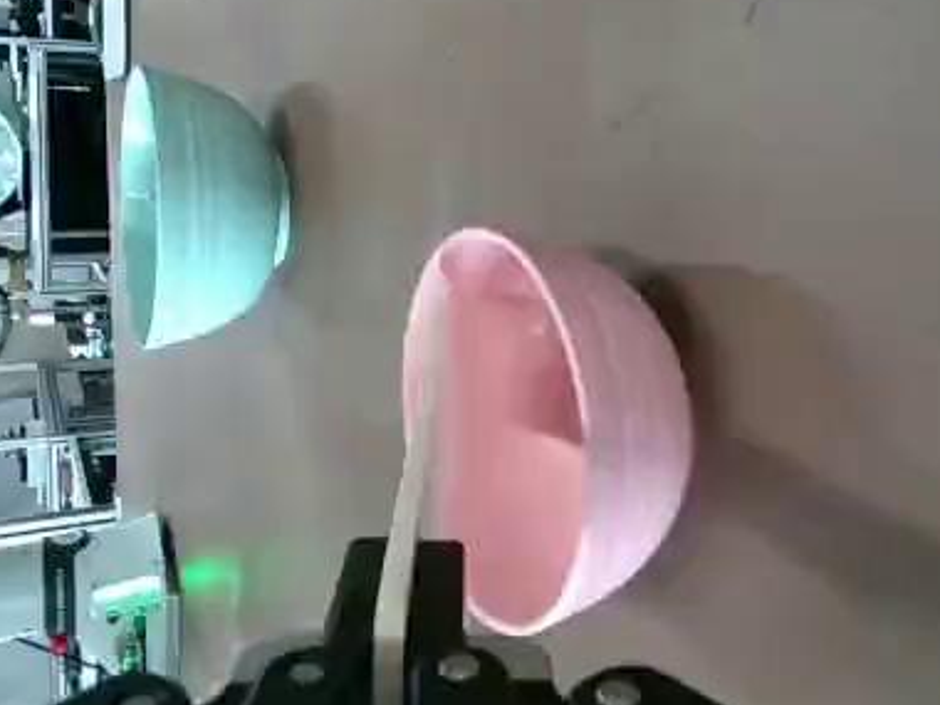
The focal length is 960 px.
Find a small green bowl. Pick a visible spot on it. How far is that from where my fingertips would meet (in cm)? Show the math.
Where the fingertips would meet: at (413, 579), depth ≈ 15.6 cm
Small green bowl: at (206, 209), depth ≈ 60.0 cm
Ahead = object depth - fingertip depth = 60.0 - 15.6 = 44.4 cm
Right of the fingertips ≈ -15.4 cm
Down from the fingertips ≈ -7.7 cm
Total distance = √(ahead² + right² + down²) = √(44.4² + (-15.4)² + (-7.7)²) = 47.6 cm
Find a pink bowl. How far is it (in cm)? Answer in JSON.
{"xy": [592, 518], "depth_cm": 23.5}
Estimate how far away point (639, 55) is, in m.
0.31
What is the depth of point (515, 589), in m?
0.29
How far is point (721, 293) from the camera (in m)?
0.27
